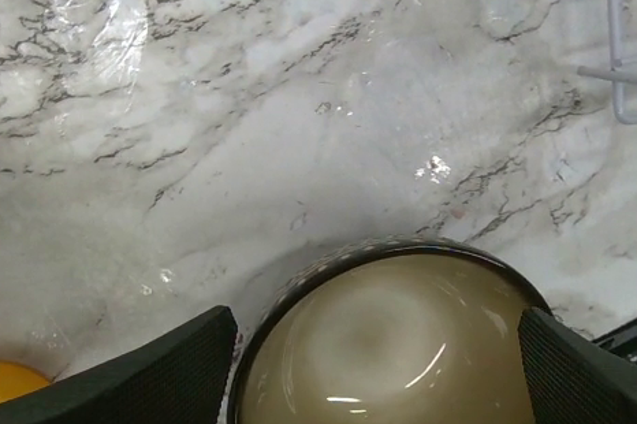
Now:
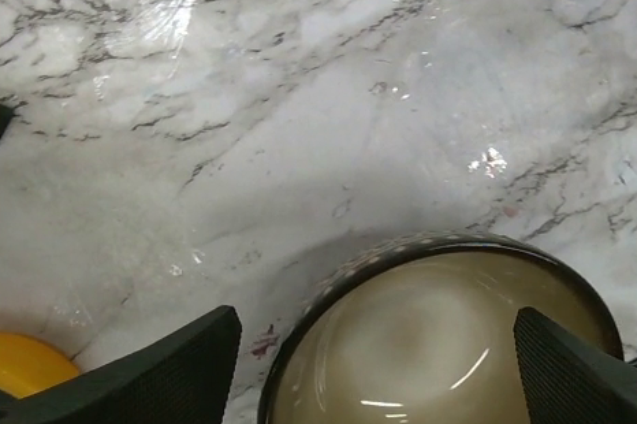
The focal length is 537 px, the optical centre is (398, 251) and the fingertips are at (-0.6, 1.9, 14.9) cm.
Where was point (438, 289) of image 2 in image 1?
[394, 290]
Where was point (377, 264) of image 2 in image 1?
[326, 272]
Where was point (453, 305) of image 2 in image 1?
[410, 305]
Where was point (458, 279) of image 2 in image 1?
[411, 280]
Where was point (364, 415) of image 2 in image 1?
[330, 411]
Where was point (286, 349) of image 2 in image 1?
[248, 355]
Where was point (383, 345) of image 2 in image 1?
[346, 346]
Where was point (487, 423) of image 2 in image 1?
[447, 412]
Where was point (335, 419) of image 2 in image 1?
[303, 417]
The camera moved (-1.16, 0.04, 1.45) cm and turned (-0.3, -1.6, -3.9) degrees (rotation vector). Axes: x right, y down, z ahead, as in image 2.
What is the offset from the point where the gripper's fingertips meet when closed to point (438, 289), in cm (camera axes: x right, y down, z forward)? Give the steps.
In image 1: (394, 290)
Lens distortion: small
Without the rotation = (394, 290) rotated by (0.3, 1.6, 3.9) degrees = (406, 287)
Disparity in x = 406 - 438 = -32 px
Pixels from centre = 406 - 398 = 8 px
Depth = (focal length × move right - pixels from centre × move ahead) / disparity = (537 × (-1.16) - 8 × 1.45) / (-32) = (-622.92 - 11.6) / (-32) = -634.52 / (-32) = 19.8 cm
Right of the camera = (x - centre x) × depth / focal length = (438 - 398) × 19.8 / 537 = 1.5 cm
Down from the camera = (y - centre y) × depth / focal length = (289 - 251) × 19.8 / 537 = 1.4 cm
Offset = (right, down, depth) - fingertips = (1.5, 1.4, 19.8) - (-0.6, 1.9, 14.9) = (2.1, -0.5, 4.9) cm
Would closing now pinch that exact spot? no
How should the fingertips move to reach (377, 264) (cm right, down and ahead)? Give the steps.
In image 1: (326, 272)
Lens distortion: small
Without the rotation = (326, 272) rotated by (0.3, 1.6, 3.9) degrees = (340, 265)
Disparity in x = 340 - 377 = -37 px
Pixels from centre = 340 - 398 = -58 px
Depth = (focal length × move right - pixels from centre × move ahead) / disparity = (537 × (-1.16) - (-58) × 1.45) / (-37) = (-622.92 - (-84.1)) / (-37) = -538.82 / (-37) = 14.6 cm
Right of the camera = (x - centre x) × depth / focal length = (377 - 398) × 14.6 / 537 = -0.6 cm
Down from the camera = (y - centre y) × depth / focal length = (264 - 251) × 14.6 / 537 = 0.4 cm
Offset = (right, down, depth) - fingertips = (-0.6, 0.4, 14.6) - (-0.6, 1.9, 14.9) = (0.0, -1.5, -0.3) cm
Would closing now pinch that exact spot? maybe
